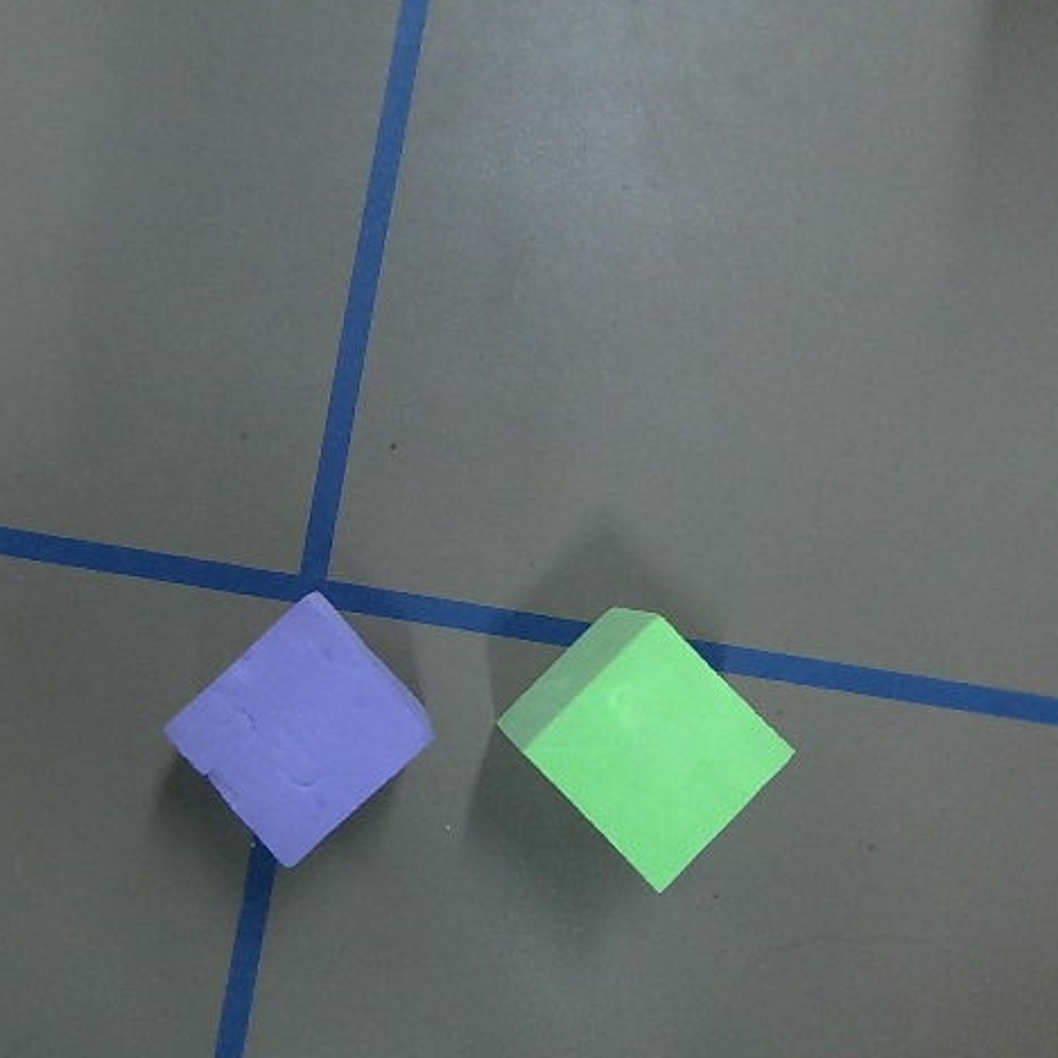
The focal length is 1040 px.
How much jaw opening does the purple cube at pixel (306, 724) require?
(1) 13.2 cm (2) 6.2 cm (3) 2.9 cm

(2) 6.2 cm

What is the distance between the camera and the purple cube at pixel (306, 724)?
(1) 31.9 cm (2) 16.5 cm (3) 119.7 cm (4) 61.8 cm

(1) 31.9 cm

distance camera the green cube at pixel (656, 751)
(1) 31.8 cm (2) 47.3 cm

(1) 31.8 cm

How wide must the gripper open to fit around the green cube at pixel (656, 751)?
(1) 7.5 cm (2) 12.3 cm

(1) 7.5 cm

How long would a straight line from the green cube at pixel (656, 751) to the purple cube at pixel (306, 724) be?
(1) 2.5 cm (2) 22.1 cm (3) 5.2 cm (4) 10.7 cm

(4) 10.7 cm

